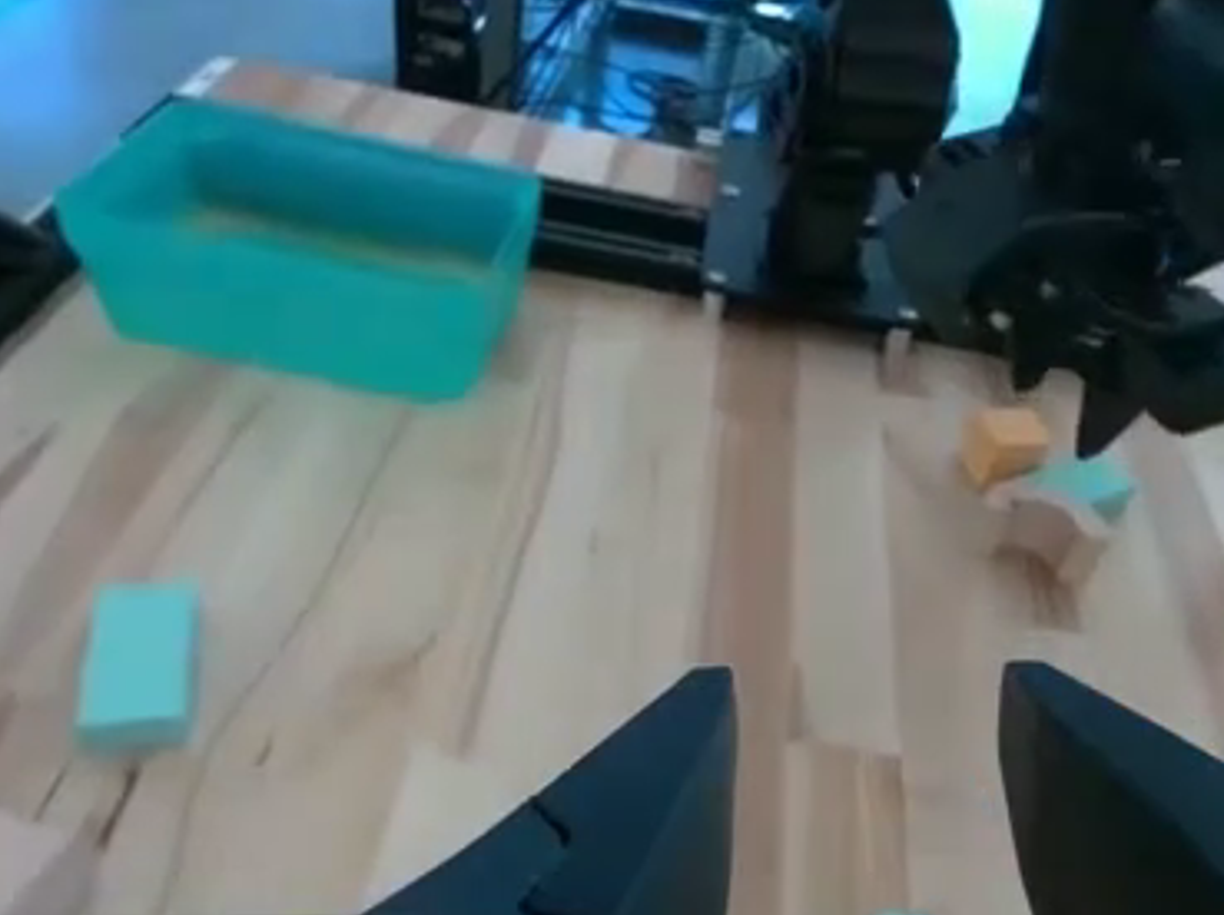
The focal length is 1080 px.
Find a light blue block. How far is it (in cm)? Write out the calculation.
Position in the image: (140, 648)
Opposite edges: (84, 664), (193, 670)
Size in pixels = √((193 - 84)² + (670 - 664)²) = 109 px
Real size ≈ 3.4 cm
Depth = focal length · real size / size in pixels = 1080 · 3.4 / 109 = 33.7 cm
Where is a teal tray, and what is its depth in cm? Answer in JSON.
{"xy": [207, 207], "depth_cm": 56.7}
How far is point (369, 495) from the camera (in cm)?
45.2
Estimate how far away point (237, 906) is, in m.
0.32
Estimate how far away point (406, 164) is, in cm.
54.5
